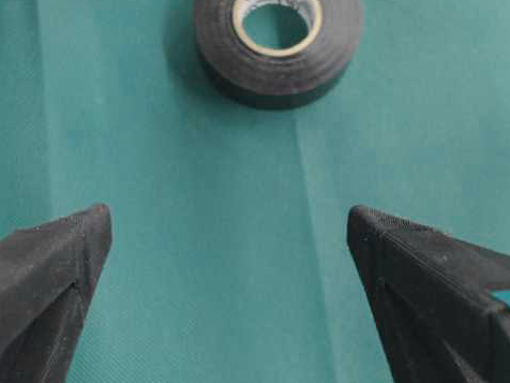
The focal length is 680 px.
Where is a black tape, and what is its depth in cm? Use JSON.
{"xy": [263, 80], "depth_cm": 27.7}
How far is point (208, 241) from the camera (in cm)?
27.8
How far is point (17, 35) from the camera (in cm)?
30.2
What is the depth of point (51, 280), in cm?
13.0
